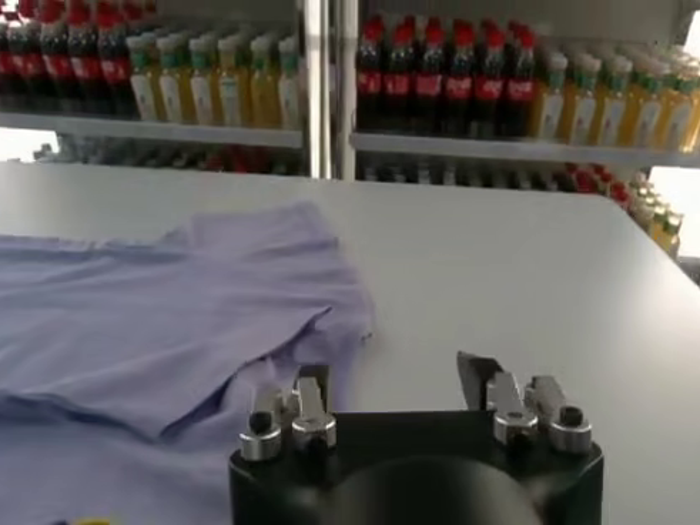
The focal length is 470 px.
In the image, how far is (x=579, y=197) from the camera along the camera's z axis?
2.104 feet

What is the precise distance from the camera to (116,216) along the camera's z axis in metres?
0.581

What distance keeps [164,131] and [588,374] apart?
3.772ft

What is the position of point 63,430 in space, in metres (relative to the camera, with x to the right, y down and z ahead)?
(-0.178, 0.105, 0.308)

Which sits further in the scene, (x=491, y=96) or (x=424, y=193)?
(x=491, y=96)

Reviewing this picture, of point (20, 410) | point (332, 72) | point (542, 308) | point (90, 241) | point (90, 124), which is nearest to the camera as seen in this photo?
point (20, 410)

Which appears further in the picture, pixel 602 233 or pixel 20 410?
pixel 602 233

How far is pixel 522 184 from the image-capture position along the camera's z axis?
1.269 metres

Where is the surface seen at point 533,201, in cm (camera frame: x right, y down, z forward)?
(25.5, -8.4, 63.5)

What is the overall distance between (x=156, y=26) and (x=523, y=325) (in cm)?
127.1

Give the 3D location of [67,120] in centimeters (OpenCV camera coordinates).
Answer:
(-70.3, -35.5, 124.2)

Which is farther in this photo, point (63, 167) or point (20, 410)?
point (63, 167)

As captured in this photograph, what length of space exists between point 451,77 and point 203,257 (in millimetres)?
814

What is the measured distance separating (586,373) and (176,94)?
3.751 feet

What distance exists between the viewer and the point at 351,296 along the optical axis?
0.430m

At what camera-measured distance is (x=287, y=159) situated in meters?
1.407

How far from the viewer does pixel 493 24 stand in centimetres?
117.8

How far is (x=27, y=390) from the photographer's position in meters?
0.325

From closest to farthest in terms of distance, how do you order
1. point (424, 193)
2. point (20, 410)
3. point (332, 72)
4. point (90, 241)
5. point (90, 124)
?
point (20, 410)
point (90, 241)
point (424, 193)
point (332, 72)
point (90, 124)

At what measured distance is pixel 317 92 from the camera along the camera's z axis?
101.7 centimetres

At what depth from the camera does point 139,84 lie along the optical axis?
1.189m

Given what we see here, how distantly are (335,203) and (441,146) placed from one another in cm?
59.3

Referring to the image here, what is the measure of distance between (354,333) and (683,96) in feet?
3.497
